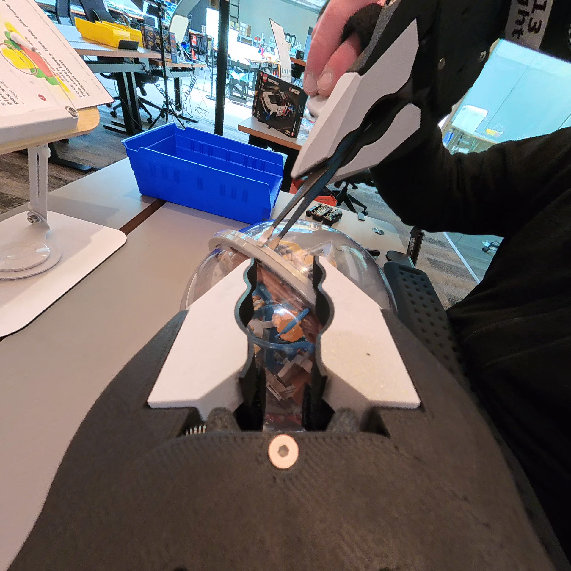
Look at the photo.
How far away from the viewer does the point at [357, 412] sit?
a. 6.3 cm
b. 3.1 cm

a.

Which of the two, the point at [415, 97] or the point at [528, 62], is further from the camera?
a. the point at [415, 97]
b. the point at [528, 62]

b.

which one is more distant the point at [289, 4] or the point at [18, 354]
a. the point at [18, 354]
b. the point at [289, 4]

b.

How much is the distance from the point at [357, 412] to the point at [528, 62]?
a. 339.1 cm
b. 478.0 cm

b.

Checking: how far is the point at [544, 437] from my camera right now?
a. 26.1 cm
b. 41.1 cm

a.

